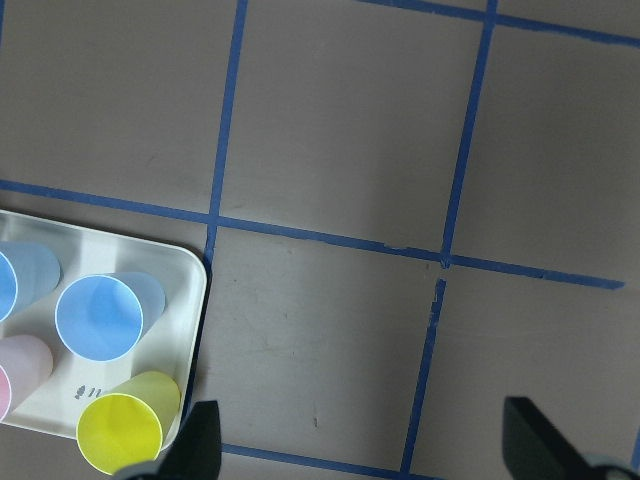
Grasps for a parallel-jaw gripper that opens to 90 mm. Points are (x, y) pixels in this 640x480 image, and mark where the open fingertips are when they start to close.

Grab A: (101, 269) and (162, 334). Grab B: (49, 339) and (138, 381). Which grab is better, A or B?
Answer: A

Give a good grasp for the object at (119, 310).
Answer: [[111, 260], [157, 338]]

